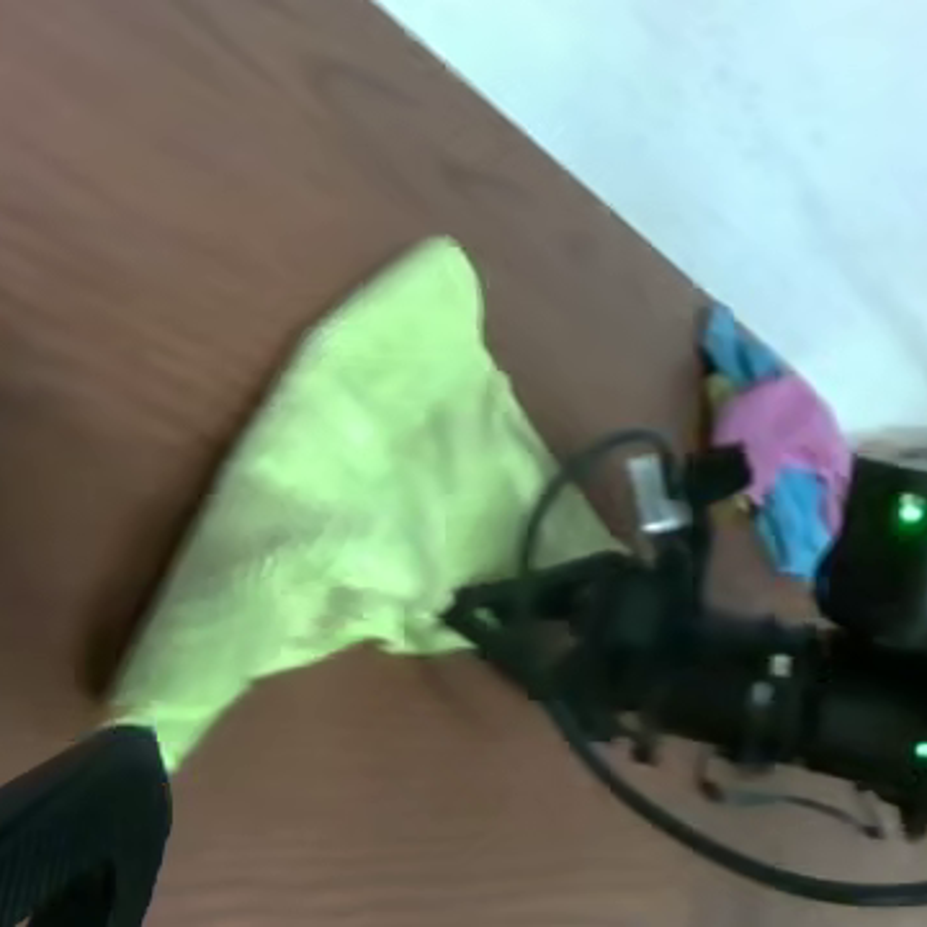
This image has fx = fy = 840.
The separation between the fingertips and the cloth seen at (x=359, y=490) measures 24.6 centimetres.
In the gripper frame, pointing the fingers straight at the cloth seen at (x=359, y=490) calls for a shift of 6.9 centimetres to the left and 8.2 centimetres down.
